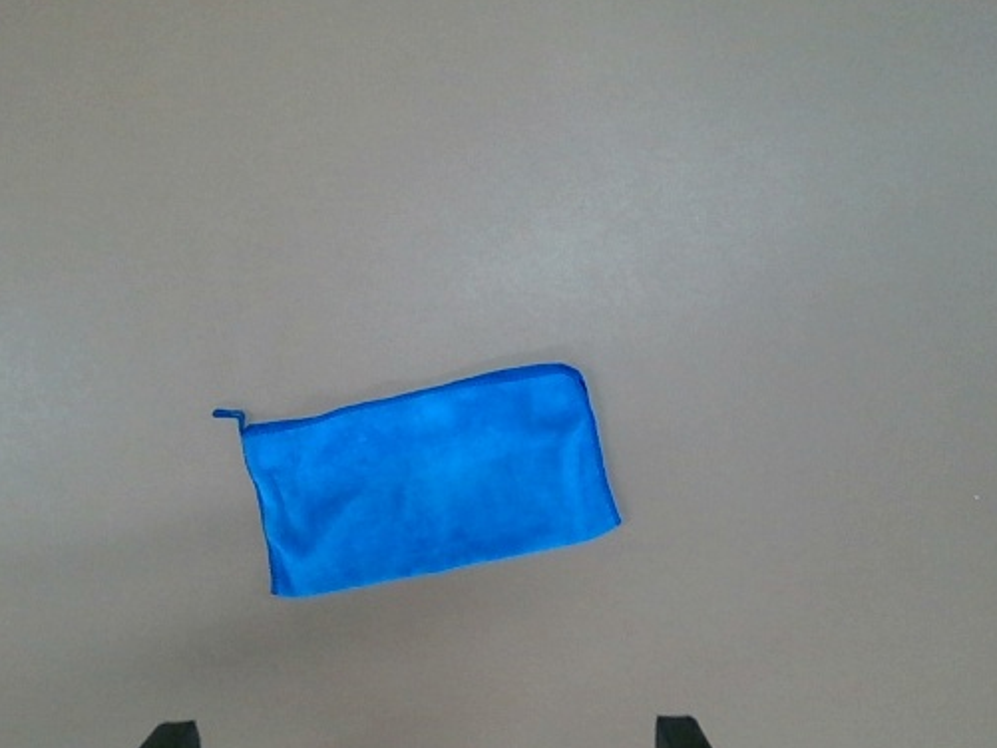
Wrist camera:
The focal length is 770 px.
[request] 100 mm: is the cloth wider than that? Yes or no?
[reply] Yes.
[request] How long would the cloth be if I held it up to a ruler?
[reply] 280 mm.
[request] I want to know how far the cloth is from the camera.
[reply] 629 mm.
